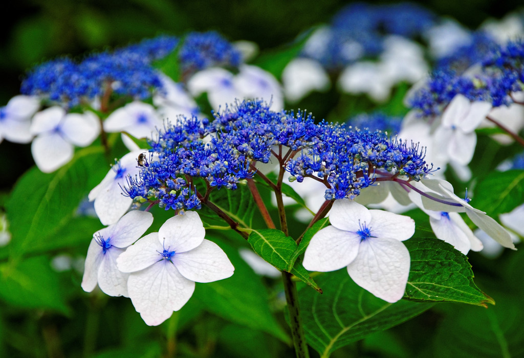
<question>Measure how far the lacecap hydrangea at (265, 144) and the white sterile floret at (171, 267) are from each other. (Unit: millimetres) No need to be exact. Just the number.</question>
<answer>49</answer>
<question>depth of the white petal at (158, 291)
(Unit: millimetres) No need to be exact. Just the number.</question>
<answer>233</answer>
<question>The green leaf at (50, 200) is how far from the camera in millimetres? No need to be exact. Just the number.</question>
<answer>340</answer>
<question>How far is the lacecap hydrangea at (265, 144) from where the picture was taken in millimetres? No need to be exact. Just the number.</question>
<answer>246</answer>
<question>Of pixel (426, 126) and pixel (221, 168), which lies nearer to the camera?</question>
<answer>pixel (221, 168)</answer>
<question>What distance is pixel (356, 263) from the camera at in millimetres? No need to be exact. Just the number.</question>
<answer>226</answer>
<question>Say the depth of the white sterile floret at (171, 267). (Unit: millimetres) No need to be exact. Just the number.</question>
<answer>235</answer>
